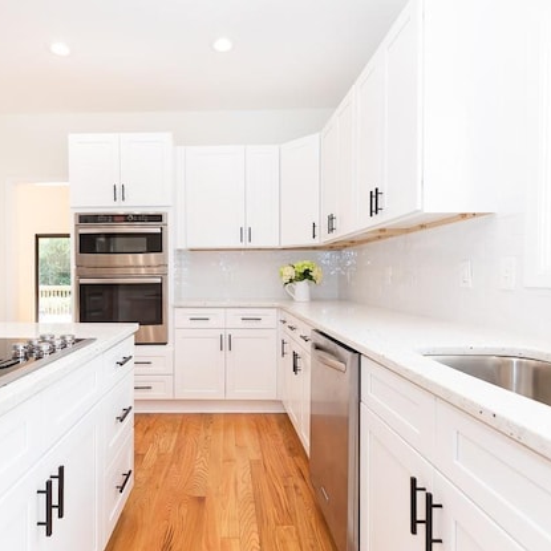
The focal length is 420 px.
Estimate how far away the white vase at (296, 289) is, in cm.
361.3
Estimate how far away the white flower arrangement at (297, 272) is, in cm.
356.6
